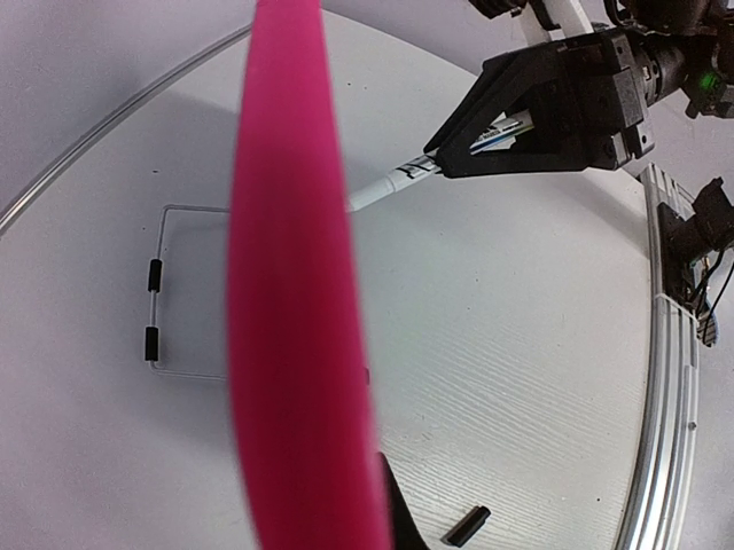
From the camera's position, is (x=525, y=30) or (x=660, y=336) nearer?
(x=525, y=30)

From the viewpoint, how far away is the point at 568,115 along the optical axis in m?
0.166

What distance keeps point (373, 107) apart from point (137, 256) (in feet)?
1.110

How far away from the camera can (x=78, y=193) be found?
1.086ft

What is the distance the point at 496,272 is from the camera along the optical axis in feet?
1.279

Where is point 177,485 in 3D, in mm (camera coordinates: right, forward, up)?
(-132, 236, -160)

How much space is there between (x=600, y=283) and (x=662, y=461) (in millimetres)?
230

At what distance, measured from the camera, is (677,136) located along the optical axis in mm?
500

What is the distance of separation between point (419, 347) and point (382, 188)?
0.193 m

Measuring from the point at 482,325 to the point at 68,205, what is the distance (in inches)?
17.02

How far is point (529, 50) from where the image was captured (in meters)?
0.155

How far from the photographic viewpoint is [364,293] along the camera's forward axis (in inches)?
13.64

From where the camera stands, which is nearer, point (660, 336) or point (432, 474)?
point (432, 474)

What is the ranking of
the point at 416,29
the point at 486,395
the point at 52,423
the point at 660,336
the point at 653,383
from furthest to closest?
the point at 416,29 > the point at 660,336 > the point at 653,383 > the point at 486,395 > the point at 52,423

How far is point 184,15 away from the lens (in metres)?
0.423

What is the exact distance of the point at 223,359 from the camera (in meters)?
0.292

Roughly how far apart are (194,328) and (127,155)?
220 millimetres

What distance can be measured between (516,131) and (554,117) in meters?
0.022

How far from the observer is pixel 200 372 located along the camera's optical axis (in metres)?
0.282

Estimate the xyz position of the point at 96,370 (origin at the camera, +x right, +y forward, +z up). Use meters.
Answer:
(-0.211, 0.261, -0.083)

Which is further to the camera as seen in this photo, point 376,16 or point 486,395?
point 376,16

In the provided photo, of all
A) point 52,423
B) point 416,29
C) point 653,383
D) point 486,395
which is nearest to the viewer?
point 52,423

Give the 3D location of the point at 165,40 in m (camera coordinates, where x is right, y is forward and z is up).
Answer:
(-0.258, 0.422, 0.307)
